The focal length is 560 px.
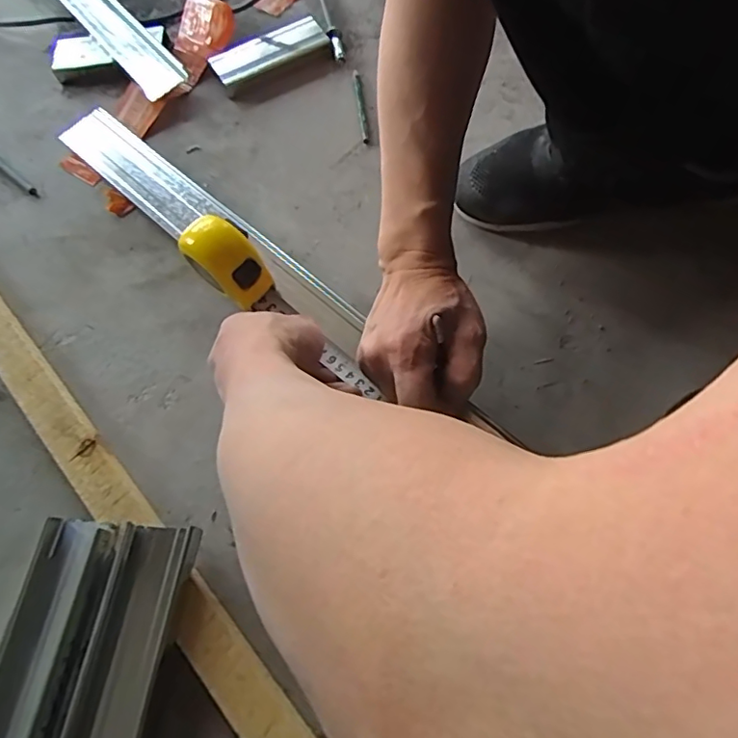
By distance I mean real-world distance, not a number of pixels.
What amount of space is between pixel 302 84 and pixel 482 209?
262mm

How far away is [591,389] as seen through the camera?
17.68 inches

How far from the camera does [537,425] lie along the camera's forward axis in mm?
445

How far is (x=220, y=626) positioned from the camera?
39.9 cm

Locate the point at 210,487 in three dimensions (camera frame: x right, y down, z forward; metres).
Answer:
(-0.121, 0.088, 0.449)

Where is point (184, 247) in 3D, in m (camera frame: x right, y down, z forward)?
(-0.140, -0.095, 0.424)

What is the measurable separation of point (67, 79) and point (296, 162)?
28.7 cm

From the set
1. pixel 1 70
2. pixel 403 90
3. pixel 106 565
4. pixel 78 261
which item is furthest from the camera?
pixel 1 70

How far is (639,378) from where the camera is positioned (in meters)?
0.445

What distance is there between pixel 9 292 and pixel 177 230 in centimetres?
15.9

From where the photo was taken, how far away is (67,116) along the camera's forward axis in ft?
1.920

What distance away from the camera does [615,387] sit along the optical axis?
0.446 meters

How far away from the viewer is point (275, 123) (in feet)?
1.837

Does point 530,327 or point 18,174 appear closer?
point 530,327

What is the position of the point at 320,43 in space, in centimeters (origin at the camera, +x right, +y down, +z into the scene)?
(-5.2, -35.5, 57.2)

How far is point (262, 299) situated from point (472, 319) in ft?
0.587

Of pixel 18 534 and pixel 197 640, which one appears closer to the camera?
pixel 197 640

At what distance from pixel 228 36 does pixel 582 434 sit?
1.837ft

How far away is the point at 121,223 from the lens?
531mm

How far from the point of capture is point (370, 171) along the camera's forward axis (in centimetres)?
53.1

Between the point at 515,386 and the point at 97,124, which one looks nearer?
the point at 515,386

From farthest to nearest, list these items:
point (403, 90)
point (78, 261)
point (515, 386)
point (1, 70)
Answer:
point (1, 70) → point (78, 261) → point (515, 386) → point (403, 90)

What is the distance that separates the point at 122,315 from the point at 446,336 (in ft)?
0.983
